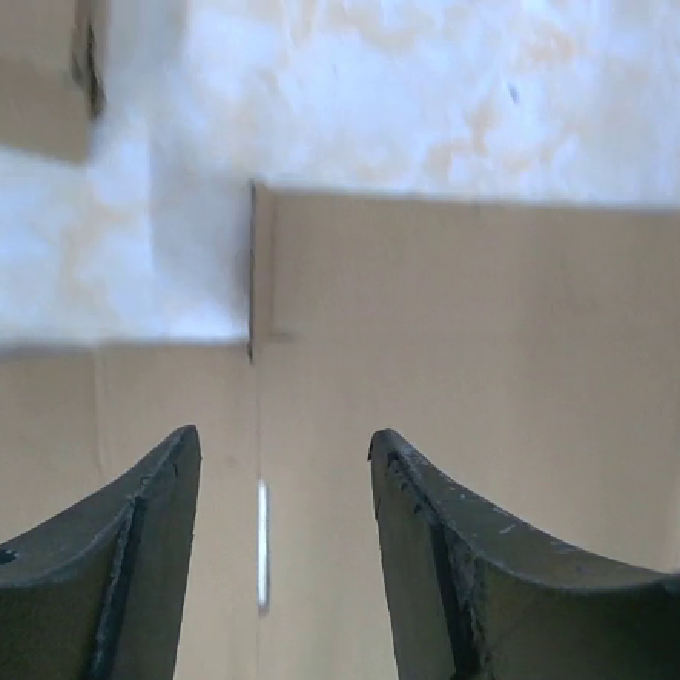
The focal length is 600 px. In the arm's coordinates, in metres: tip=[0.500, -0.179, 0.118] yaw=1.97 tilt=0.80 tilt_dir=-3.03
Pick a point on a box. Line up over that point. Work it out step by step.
Box: at (551, 349)
Going straight down, the gripper lands at: (226, 391)
Gap right in the image ≈ 0.158 m
Gap up in the image ≈ 0.014 m
Image right, in the arm's axes = (cos(yaw), sin(yaw)) = (cos(1.97), sin(1.97)) = (-0.389, 0.921)
Image up, in the arm's axes = (-sin(yaw), cos(yaw)) = (-0.921, -0.389)
Move = gap right · image right + gap up · image up = 0.158 · (-0.389, 0.921) + 0.014 · (-0.921, -0.389) = (-0.074, 0.140) m
Target = tip + move = (0.500, -0.179) + (-0.074, 0.140) = (0.426, -0.039) m
Distance to move = √((-0.074)² + 0.140²) = 0.158 m
Lined up before moving (within 0.02 m)? 0.158 ≥ 0.02, so no
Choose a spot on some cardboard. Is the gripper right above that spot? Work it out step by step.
Cardboard: at (2, 69)
Going straight down, the gripper lands at: (226, 391)
Gap right in the image ≈ -0.069 m
Gap up in the image ≈ 0.098 m
Image right, in the arm's axes = (cos(yaw), sin(yaw)) = (cos(1.97), sin(1.97)) = (-0.389, 0.921)
Image up, in the arm's axes = (-sin(yaw), cos(yaw)) = (-0.921, -0.389)
Move = gap right · image right + gap up · image up = -0.069 · (-0.389, 0.921) + 0.098 · (-0.921, -0.389) = (-0.063, -0.102) m
Target = tip + move = (0.500, -0.179) + (-0.063, -0.102) = (0.437, -0.281) m
Distance to move = √((-0.063)² + (-0.102)²) = 0.120 m
Lined up (within 0.02 m)? 0.120 ≥ 0.02, so no
